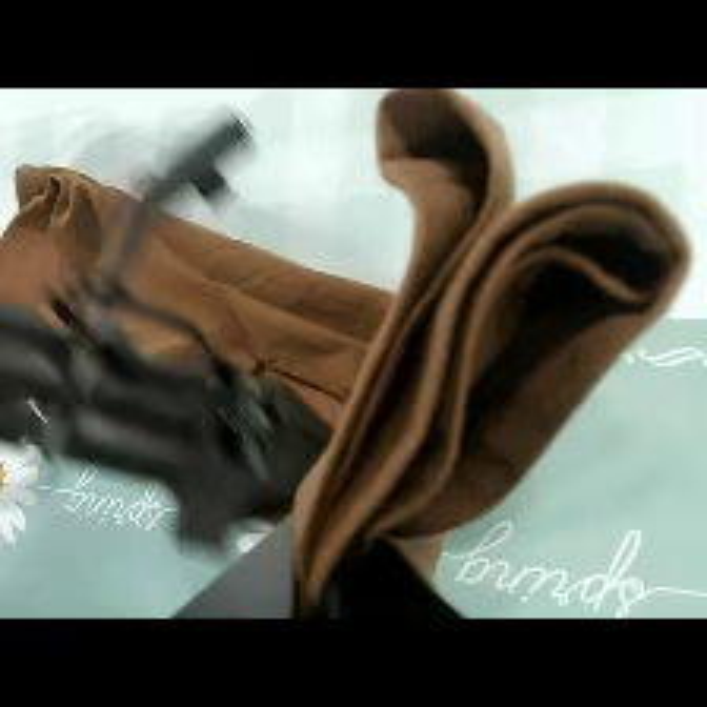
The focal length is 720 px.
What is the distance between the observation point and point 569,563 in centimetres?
38.4

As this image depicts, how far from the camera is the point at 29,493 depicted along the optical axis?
574mm

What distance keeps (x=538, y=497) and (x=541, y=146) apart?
0.635 ft

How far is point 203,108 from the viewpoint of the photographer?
521mm

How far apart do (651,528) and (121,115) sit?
468 millimetres

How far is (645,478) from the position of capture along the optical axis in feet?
1.208

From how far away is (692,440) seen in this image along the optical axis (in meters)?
0.359

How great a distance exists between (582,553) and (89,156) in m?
0.461

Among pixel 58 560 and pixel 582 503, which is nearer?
pixel 582 503

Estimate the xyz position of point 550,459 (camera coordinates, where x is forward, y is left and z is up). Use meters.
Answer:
(0.391, -0.132, -0.036)

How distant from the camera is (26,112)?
2.017ft

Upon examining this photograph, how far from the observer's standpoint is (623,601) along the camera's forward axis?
369 mm

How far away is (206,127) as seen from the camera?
0.518 m

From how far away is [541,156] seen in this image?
0.402 metres

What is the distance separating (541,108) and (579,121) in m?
0.023

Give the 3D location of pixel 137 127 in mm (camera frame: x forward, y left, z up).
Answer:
(552, 129, 202)

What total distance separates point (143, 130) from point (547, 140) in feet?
0.993

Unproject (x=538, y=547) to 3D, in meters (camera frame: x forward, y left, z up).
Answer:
(0.392, -0.125, -0.084)

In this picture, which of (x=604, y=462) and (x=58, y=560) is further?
(x=58, y=560)

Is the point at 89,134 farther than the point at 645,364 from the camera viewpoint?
Yes

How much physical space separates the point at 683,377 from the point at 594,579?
0.112 meters
